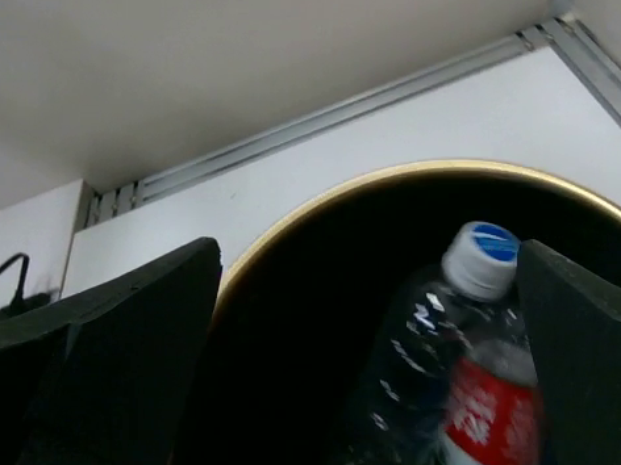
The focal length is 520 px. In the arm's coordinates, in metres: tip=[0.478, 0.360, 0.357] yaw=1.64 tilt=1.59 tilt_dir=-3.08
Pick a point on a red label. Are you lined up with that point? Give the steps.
Red label: pixel (494, 411)
Where the gripper would land if it went straight down: (454, 437)
Error right in the picture ≈ 0.025 m
Error up in the picture ≈ 0.008 m
Picture right, in the arm's axes = (cos(yaw), sin(yaw)) = (cos(1.64), sin(1.64)) = (-0.069, 0.998)
Picture up, in the arm's axes = (-sin(yaw), cos(yaw)) = (-0.998, -0.069)
Move = error right × picture right + error up × picture up = 0.025 × (-0.069, 0.998) + 0.008 × (-0.998, -0.069) = (-0.010, 0.024) m
Goal = tip + move = (0.478, 0.360) + (-0.010, 0.024) = (0.468, 0.384) m
Length of the move = √((-0.010)² + 0.024²) = 0.026 m
Lined up (within 0.02 m)? 0.026 ≥ 0.02, so no
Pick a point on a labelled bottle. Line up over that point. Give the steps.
Labelled bottle: pixel (405, 346)
Where the gripper would land if it went straight down: (454, 437)
Error right in the picture ≈ -0.019 m
Error up in the picture ≈ 0.041 m
Picture right, in the arm's axes = (cos(yaw), sin(yaw)) = (cos(1.64), sin(1.64)) = (-0.069, 0.998)
Picture up, in the arm's axes = (-sin(yaw), cos(yaw)) = (-0.998, -0.069)
Move = error right × picture right + error up × picture up = -0.019 × (-0.069, 0.998) + 0.041 × (-0.998, -0.069) = (-0.040, -0.022) m
Goal = tip + move = (0.478, 0.360) + (-0.040, -0.022) = (0.438, 0.338) m
Length of the move = √((-0.040)² + (-0.022)²) = 0.046 m
Lined up already (within 0.02 m)? 0.046 ≥ 0.02, so no
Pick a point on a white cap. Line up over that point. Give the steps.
White cap: pixel (482, 256)
Where the gripper would land if it went straight down: (454, 437)
Error right in the picture ≈ 0.031 m
Error up in the picture ≈ 0.065 m
Picture right, in the arm's axes = (cos(yaw), sin(yaw)) = (cos(1.64), sin(1.64)) = (-0.069, 0.998)
Picture up, in the arm's axes = (-sin(yaw), cos(yaw)) = (-0.998, -0.069)
Move = error right × picture right + error up × picture up = 0.031 × (-0.069, 0.998) + 0.065 × (-0.998, -0.069) = (-0.067, 0.026) m
Goal = tip + move = (0.478, 0.360) + (-0.067, 0.026) = (0.411, 0.386) m
Length of the move = √((-0.067)² + 0.026²) = 0.072 m
Lined up already (within 0.02 m)? 0.072 ≥ 0.02, so no
